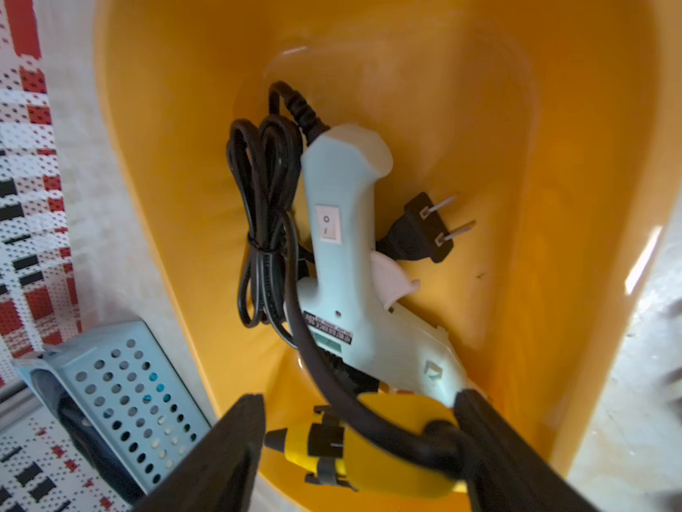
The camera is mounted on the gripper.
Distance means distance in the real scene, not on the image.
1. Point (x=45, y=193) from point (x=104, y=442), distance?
10.5 inches
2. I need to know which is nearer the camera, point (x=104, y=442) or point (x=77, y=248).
point (x=104, y=442)
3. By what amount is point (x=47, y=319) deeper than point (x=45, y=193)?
4.6 inches
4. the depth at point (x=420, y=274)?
5.8 inches
